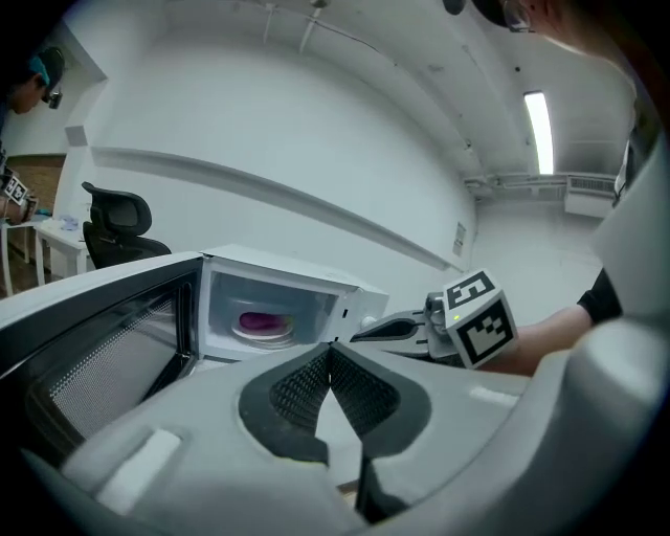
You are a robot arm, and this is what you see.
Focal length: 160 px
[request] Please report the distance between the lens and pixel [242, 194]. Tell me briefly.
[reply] Roughly 113.4 cm.
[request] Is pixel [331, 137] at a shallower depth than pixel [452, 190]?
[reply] yes
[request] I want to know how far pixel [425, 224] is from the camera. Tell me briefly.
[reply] Somewhere near 186.2 cm.
